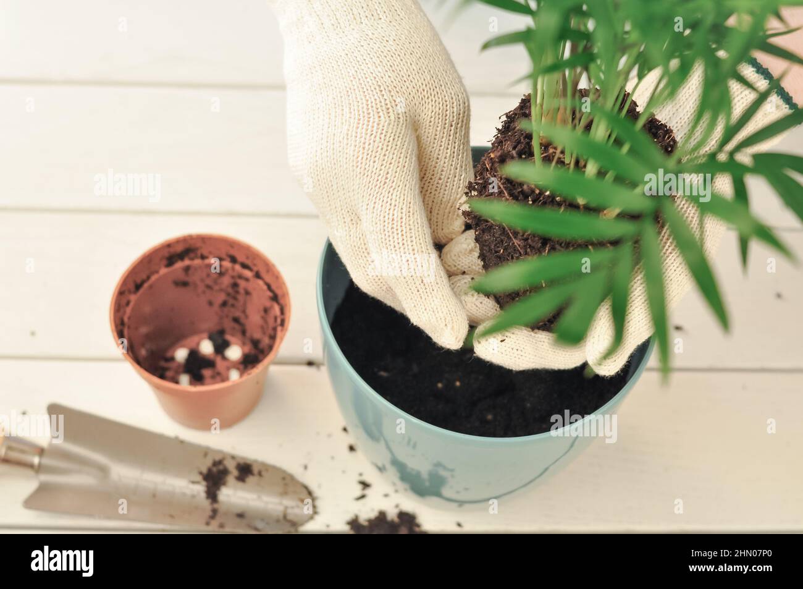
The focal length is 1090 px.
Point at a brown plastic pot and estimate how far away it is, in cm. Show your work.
Location: (195, 312)
Endpoints: (189, 236), (221, 426)
Size in pixels = √((221 − 189)² + (426 − 236)²) = 193 px
True size ≈ 10.8 cm
Distance from the camera = focal length × true size ÷ size in pixels = 1090 × 10.8 ÷ 193 = 61.0 cm
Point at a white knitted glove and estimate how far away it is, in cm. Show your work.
Location: (639, 311)
Endpoints: (502, 364), (774, 94)
Size in pixels = √((774 − 502)² + (364 − 94)²) = 383 px
True size ≈ 17.0 cm
Distance from the camera = focal length × true size ÷ size in pixels = 1090 × 17.0 ÷ 383 = 48.4 cm
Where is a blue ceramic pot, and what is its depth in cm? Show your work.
Location: (433, 444)
Endpoints: (327, 364), (553, 473)
Size in pixels = √((553 − 327)² + (473 − 364)²) = 251 px
True size ≈ 11.9 cm
Distance from the camera = focal length × true size ÷ size in pixels = 1090 × 11.9 ÷ 251 = 51.7 cm
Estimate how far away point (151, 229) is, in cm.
67.9
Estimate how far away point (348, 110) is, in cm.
47.0
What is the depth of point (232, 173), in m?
0.70
